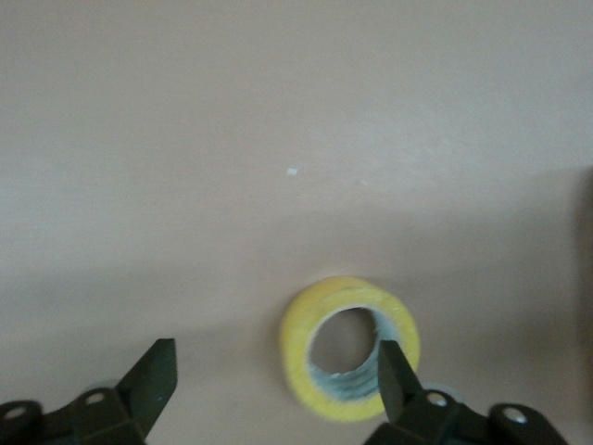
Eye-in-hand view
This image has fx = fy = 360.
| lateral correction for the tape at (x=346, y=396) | Right by 51 millimetres |
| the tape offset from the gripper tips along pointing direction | 133 millimetres |
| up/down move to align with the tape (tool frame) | Down by 94 millimetres |
